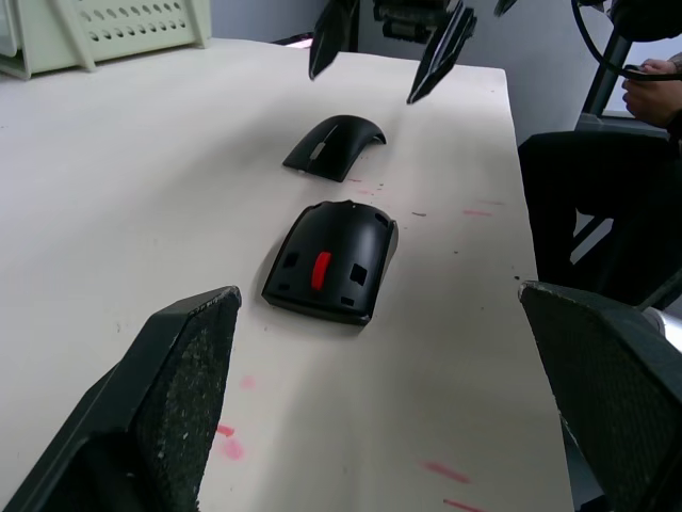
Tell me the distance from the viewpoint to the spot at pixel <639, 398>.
That's 6.3 cm.
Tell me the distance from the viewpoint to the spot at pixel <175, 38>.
That's 67.2 cm.
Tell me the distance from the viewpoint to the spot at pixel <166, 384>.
That's 6.3 cm.
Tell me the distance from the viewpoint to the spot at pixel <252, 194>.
That's 31.4 cm.
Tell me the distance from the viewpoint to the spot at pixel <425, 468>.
That's 15.2 cm.
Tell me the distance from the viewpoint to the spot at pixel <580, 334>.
That's 7.9 cm.
